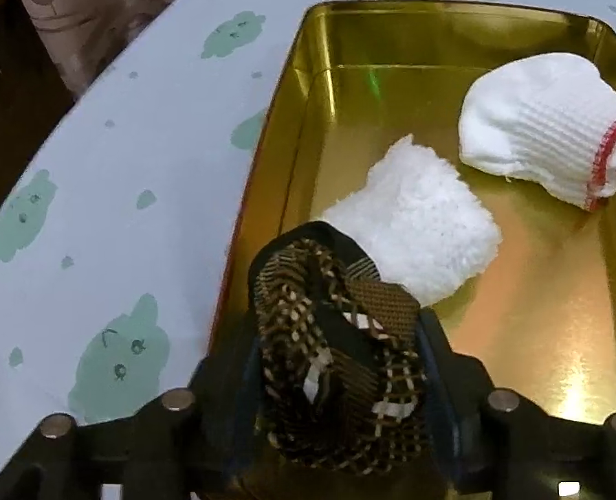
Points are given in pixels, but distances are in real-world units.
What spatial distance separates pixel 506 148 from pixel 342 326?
0.120 meters

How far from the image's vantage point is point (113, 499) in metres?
0.139

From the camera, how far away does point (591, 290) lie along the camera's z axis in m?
0.150

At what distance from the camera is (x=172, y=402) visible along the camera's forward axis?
80 millimetres

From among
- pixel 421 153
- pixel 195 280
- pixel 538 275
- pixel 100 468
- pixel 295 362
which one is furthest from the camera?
pixel 195 280

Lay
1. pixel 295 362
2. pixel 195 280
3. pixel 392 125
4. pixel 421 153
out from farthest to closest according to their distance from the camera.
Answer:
pixel 392 125, pixel 195 280, pixel 421 153, pixel 295 362

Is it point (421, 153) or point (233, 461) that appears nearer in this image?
point (233, 461)

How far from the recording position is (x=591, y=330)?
14.2cm

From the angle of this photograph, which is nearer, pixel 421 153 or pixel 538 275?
pixel 421 153

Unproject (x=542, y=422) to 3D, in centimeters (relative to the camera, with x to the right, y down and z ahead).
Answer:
(4.4, 3.4, 6.7)

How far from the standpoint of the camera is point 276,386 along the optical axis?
10.2 centimetres

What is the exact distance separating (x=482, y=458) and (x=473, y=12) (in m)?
0.213

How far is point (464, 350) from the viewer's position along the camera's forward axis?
0.495ft

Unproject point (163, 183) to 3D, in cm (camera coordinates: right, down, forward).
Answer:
(-7.8, -3.4, 21.5)

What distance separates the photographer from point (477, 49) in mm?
207

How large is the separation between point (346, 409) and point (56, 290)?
17.0cm

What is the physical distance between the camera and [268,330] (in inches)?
4.15

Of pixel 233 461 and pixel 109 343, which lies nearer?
pixel 233 461

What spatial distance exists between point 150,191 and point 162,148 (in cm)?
3.1

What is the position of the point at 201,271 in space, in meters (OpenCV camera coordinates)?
(-0.048, 0.010, 0.186)

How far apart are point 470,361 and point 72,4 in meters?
0.609

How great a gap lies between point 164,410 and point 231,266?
0.058 meters

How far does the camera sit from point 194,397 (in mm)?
82
